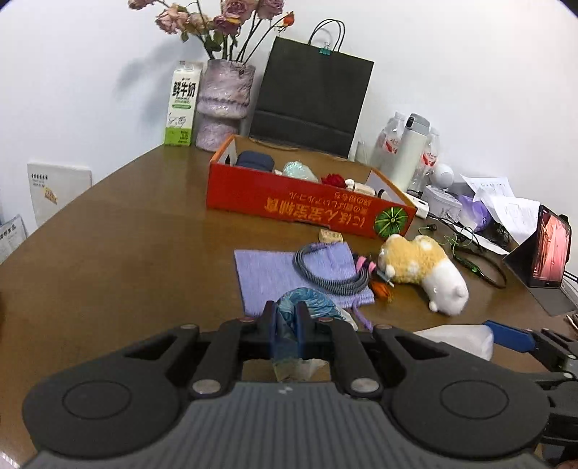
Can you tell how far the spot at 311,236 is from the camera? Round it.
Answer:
Depth: 38 centimetres.
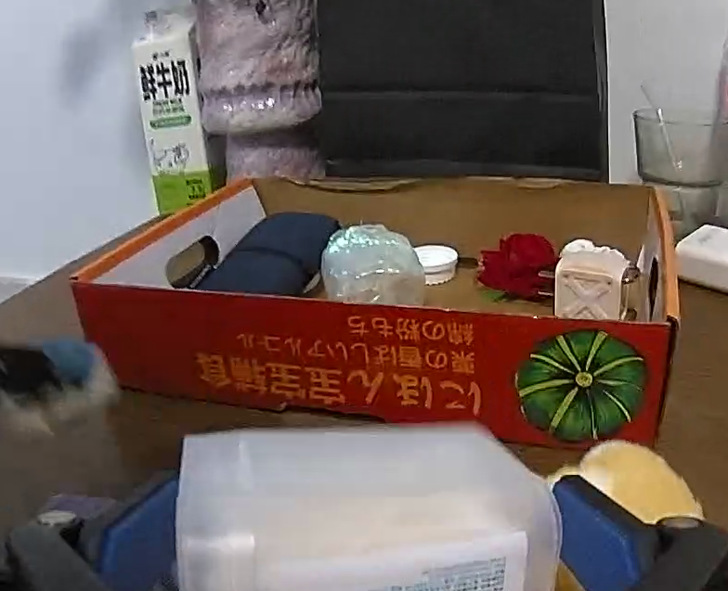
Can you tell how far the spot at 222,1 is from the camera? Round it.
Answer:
Depth: 60 centimetres.
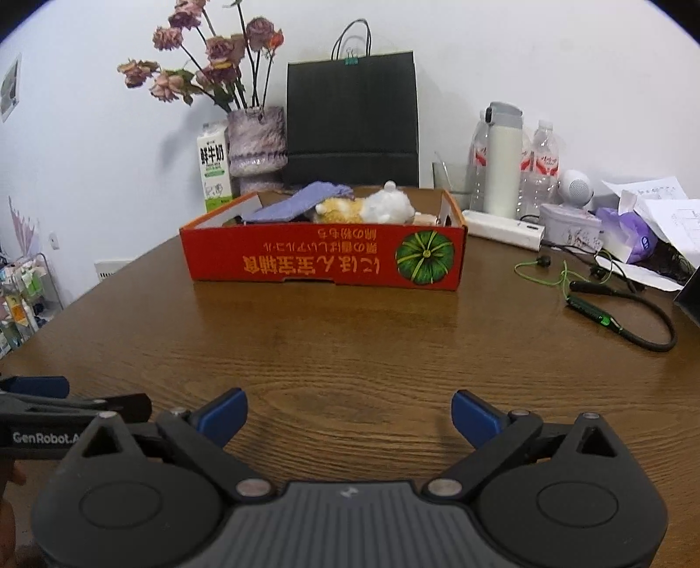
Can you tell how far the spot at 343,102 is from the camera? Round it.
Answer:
Depth: 51 centimetres.
